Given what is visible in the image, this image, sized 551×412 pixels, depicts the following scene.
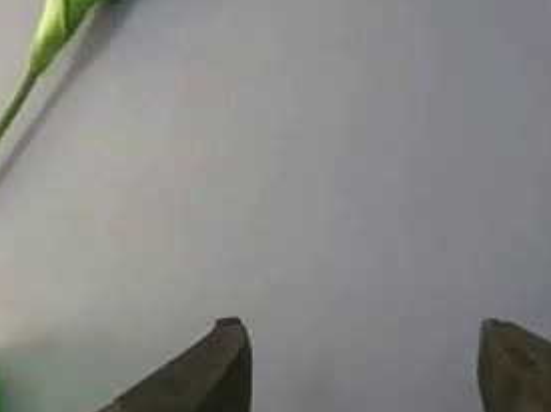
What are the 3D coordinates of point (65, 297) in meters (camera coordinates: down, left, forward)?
(0.028, 0.064, 0.202)

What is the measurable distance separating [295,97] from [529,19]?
0.061 meters

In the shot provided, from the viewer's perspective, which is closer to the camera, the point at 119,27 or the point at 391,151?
the point at 391,151

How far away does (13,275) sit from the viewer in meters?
0.220

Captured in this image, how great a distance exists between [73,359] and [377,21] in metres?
0.128

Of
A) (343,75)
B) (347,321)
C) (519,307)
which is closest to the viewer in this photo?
(519,307)

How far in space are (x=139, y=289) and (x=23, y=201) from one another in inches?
2.75

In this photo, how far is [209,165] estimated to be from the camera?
0.184 meters

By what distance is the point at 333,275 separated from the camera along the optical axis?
0.494ft

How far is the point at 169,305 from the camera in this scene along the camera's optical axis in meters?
0.177

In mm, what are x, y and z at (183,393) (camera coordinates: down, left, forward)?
(22, 11, 77)

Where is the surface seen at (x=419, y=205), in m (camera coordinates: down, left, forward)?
(0.000, -0.032, 0.143)

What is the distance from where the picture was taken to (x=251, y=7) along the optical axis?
19.3 cm

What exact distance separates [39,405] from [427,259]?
0.127 meters

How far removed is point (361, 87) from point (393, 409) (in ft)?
0.256

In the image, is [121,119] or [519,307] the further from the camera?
[121,119]

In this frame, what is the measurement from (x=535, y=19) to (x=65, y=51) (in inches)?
6.57

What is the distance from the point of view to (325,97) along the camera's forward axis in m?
0.168

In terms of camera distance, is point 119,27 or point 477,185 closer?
point 477,185

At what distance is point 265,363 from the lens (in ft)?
0.505

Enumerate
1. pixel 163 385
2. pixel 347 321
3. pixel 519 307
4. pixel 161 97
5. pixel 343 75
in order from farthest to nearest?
pixel 161 97
pixel 343 75
pixel 347 321
pixel 519 307
pixel 163 385

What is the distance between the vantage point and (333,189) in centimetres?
15.8

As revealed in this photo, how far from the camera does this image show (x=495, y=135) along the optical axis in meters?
0.138
